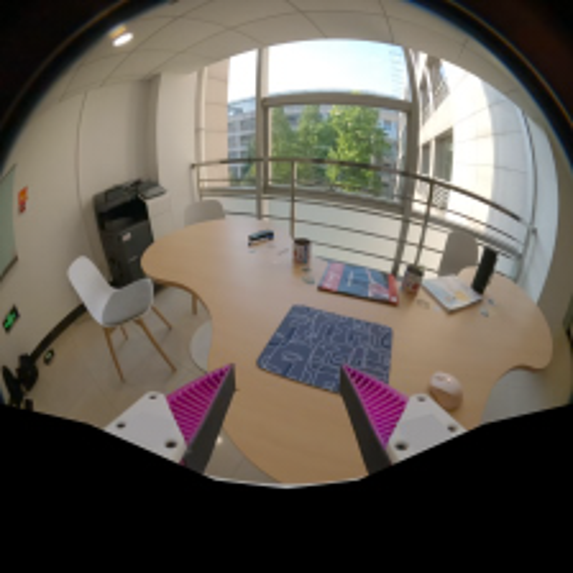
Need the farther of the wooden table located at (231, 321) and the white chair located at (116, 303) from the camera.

the white chair

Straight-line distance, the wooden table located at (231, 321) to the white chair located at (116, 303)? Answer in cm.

approx. 102.9 centimetres

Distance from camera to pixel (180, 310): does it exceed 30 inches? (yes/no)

yes

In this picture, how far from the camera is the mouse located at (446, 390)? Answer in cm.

approx. 35.3 centimetres

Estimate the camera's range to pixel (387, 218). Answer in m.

approx. 1.896 metres

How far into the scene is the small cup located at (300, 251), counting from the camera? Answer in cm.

approx. 87.4 centimetres

